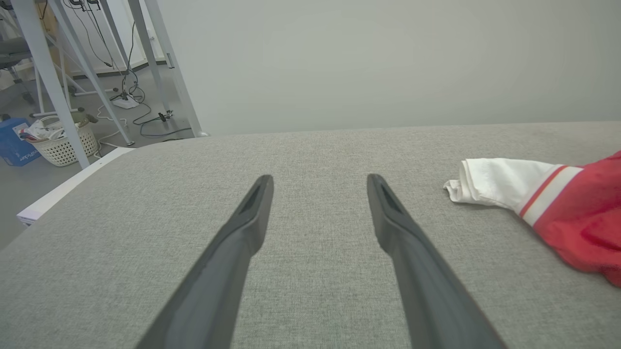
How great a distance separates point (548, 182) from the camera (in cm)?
18.9

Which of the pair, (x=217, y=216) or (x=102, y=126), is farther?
(x=102, y=126)

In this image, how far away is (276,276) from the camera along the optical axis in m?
0.181

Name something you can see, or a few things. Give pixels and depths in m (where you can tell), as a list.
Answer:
- sleeve [500, 187]: 0.207 m
- white basket [62, 145]

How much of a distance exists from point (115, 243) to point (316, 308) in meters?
0.201

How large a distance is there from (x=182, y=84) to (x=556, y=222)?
2.326 ft

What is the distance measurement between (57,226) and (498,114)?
2.749 feet

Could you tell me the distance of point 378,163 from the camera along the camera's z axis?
289 mm

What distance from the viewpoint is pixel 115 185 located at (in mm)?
303

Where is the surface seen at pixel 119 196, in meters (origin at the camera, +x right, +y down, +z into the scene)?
(-0.231, 0.036, 0.281)

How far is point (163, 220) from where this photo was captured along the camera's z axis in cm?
23.8

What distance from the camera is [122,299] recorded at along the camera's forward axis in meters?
0.174

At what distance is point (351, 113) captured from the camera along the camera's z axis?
0.602m

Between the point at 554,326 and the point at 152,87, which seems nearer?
the point at 554,326

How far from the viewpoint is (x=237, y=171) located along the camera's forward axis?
0.296 metres

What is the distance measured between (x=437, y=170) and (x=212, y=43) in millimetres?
530

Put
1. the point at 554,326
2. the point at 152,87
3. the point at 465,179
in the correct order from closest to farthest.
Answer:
1. the point at 554,326
2. the point at 465,179
3. the point at 152,87

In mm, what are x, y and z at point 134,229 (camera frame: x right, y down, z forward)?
(-176, 62, 233)
